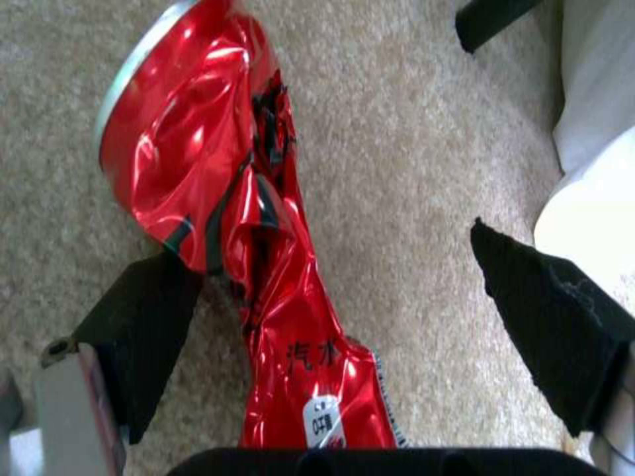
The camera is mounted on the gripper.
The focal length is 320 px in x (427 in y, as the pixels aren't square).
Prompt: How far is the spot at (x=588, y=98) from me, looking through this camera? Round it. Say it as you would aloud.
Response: Twenty-nine centimetres

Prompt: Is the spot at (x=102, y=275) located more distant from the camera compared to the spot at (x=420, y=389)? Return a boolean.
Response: False

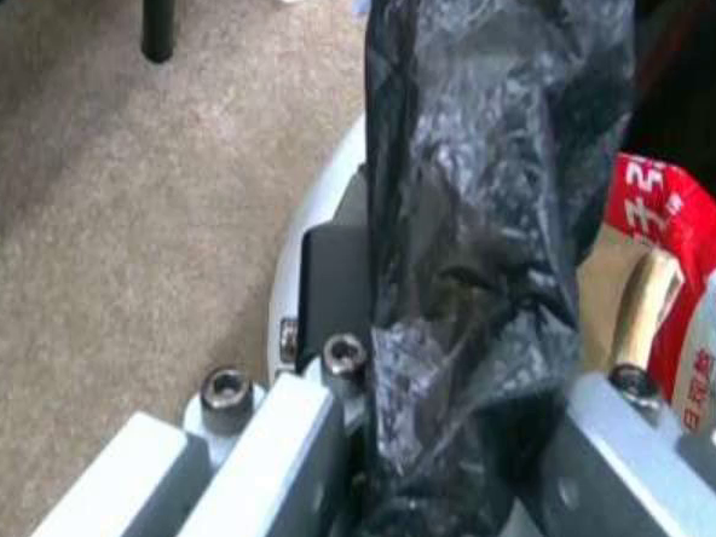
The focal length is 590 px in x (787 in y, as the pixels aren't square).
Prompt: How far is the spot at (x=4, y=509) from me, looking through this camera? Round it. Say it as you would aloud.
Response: Thirty-seven centimetres

